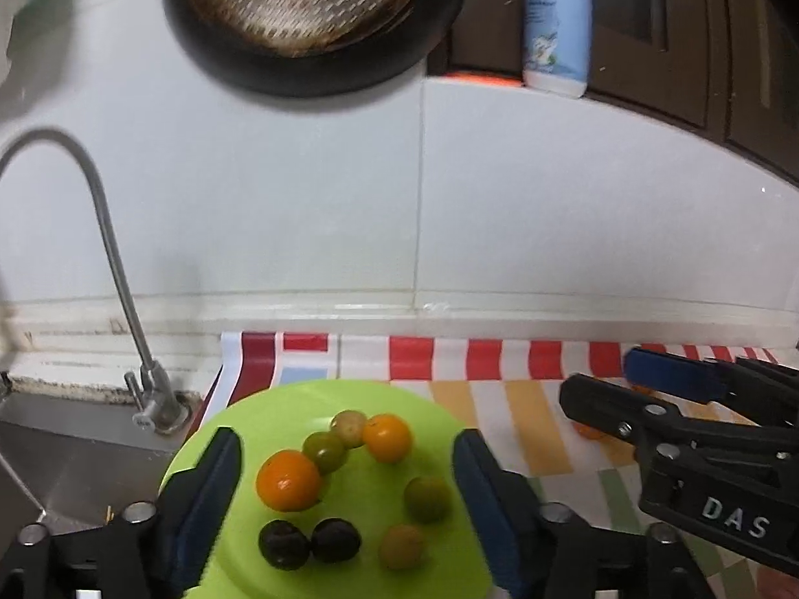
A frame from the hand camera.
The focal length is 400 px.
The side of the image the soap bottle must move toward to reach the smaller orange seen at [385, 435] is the left.
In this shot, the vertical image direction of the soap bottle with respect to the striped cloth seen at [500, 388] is up.
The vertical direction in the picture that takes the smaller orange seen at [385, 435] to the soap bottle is up.
